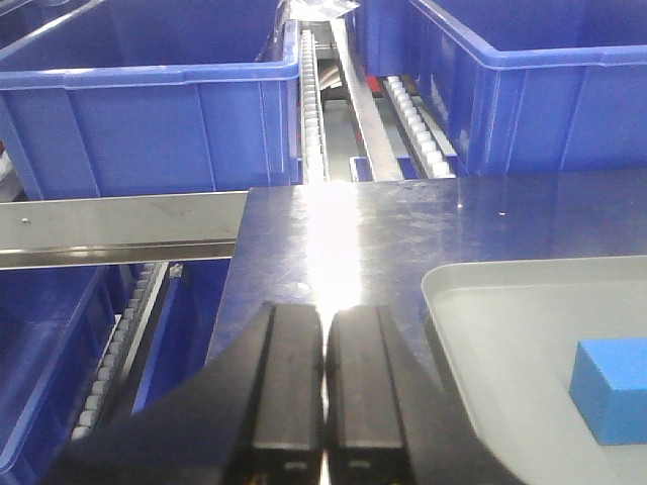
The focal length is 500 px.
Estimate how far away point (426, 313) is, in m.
0.36
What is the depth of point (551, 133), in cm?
55.9
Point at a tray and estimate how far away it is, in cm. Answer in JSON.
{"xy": [506, 323], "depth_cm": 33.8}
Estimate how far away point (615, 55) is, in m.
0.48
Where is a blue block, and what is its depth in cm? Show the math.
Position in the image: (613, 390)
Opposite edges: (608, 340), (608, 445)
Size in pixels = 445 - 340 = 105 px
Actual size ≈ 4.6 cm
Distance from the camera = focal length · actual size / size in pixels = 500 · 4.6 / 105 = 21.9 cm
